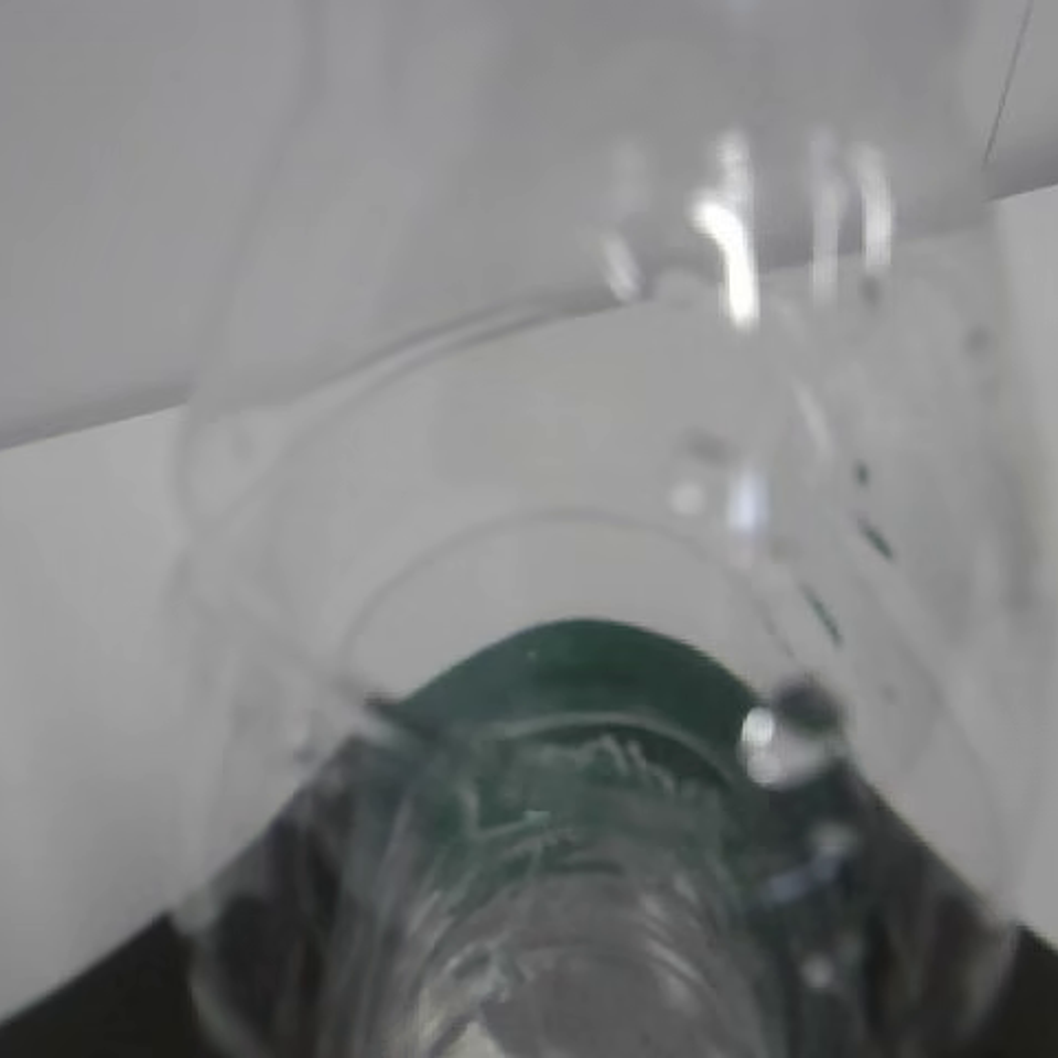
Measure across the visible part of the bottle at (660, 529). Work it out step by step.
Real size: about 21.2 cm
Endpoints: (190, 529), (1039, 529)
Size in pixels = 1039 - 190 = 849 px
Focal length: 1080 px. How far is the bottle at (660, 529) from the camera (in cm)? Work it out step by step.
Depth = focal length * real size / size in pixels = 1080 * 21.2 / 849 = 27.0 cm
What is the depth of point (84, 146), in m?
0.261
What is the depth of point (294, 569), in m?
0.249
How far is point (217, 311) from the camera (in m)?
0.299
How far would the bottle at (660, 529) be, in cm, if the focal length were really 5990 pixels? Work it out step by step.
Depth = focal length * real size / size in pixels = 5990 * 21.2 / 849 = 149.6 cm
